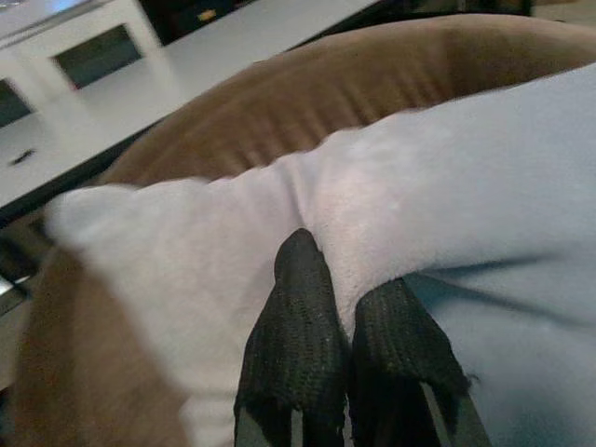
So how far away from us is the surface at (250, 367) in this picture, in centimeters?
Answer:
Approximately 6.2 cm.
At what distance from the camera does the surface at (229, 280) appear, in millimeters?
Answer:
The camera is 116 mm from the surface at (229, 280).
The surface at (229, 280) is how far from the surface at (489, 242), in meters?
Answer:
Estimated: 0.072 m.
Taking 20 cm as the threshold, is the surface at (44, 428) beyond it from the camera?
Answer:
yes
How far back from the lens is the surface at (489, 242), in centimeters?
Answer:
Around 7.9 cm.
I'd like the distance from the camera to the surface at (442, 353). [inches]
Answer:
About 2.5 in from the camera.
